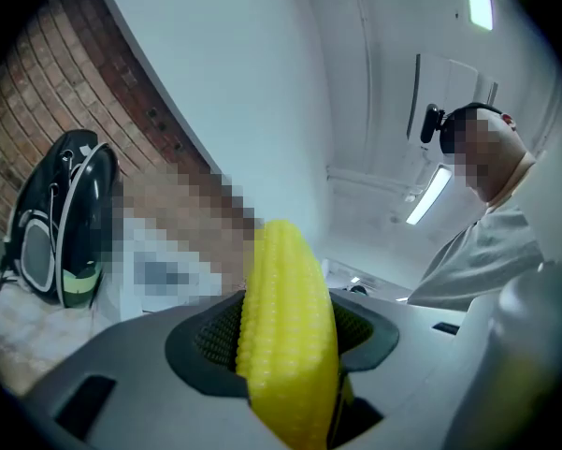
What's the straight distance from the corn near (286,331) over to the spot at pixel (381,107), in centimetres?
221.6 centimeters

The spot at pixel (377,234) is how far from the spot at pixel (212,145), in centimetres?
367.2 centimeters

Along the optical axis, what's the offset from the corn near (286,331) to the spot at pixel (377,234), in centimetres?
296.8 centimeters

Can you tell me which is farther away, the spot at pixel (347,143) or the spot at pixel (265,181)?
The spot at pixel (347,143)

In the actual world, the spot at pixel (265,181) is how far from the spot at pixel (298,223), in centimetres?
84.5 centimeters

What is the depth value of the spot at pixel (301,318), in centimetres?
7.2 centimeters

